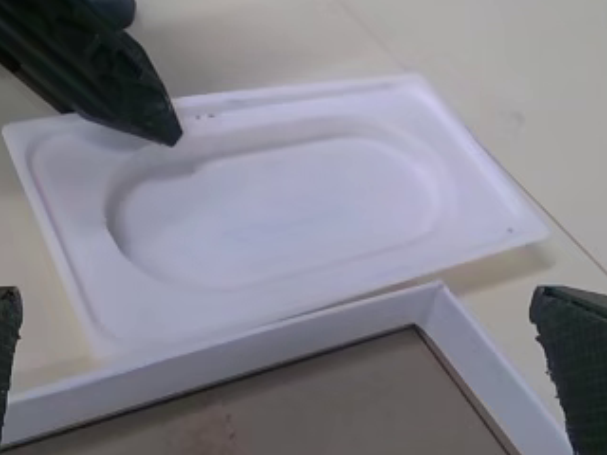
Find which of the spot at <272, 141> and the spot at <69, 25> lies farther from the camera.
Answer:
the spot at <272, 141>
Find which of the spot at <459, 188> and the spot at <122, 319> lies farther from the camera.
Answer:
the spot at <459, 188>
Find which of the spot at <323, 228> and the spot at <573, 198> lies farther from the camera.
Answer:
the spot at <573, 198>
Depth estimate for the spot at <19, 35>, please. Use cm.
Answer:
21.9 cm
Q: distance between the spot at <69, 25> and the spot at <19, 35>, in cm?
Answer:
1.5 cm
